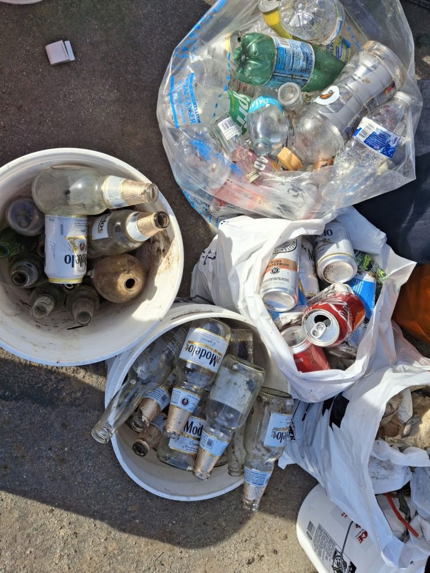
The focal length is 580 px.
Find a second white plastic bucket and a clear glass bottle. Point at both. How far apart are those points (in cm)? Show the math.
Second white plastic bucket: pixel (126, 436), depth ~ 97.5 cm
Clear glass bottle: pixel (87, 191), depth ~ 84.1 cm
Difference in the image plane ~ 39.1 cm
Depth difference = 97.5 - 84.1 = 13.4 cm
Total distance = sqrt(difference in the image plane**2 + depth difference**2) = sqrt(39.1**2 + 13.4**2) = 41.3 cm
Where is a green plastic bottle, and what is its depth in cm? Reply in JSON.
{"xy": [285, 62], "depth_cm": 96.2}
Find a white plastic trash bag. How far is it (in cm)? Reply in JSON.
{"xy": [242, 291], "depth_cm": 94.2}
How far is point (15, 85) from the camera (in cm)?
99.0
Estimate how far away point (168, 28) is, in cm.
105.6
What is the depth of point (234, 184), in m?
0.980
